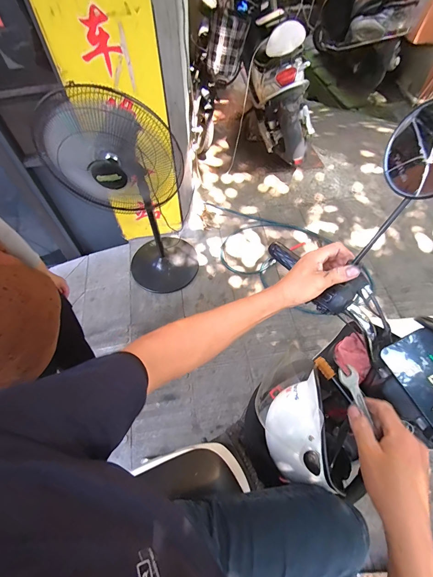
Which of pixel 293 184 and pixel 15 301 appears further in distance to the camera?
pixel 293 184

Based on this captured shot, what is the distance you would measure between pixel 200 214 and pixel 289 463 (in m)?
1.544

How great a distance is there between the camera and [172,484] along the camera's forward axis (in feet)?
1.884

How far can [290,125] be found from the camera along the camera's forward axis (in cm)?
175.3

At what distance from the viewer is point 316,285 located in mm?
431

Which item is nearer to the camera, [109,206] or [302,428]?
[302,428]

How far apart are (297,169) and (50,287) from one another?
6.244 feet

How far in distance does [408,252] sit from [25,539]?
2.071m

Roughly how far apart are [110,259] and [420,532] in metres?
1.740

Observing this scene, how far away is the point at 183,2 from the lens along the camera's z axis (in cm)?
100.7

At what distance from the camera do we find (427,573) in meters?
0.256

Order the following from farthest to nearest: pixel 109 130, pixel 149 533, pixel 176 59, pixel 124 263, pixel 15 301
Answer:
pixel 124 263 → pixel 176 59 → pixel 109 130 → pixel 15 301 → pixel 149 533

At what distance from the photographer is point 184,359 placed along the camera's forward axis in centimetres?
42.1

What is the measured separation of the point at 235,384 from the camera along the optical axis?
136.2cm

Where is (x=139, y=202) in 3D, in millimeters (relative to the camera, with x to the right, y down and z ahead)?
(-413, -462, 1498)

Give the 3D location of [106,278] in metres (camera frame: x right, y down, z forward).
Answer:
(-0.651, -0.061, 1.654)

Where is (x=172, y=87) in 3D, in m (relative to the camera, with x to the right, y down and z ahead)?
(-0.178, -0.817, 1.141)

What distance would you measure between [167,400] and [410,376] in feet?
3.533

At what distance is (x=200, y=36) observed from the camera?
2.091 m

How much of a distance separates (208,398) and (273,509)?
2.779 ft

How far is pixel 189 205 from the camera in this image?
1.621 metres

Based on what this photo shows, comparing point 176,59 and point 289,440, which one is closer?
point 289,440

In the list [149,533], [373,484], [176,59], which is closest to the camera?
[149,533]
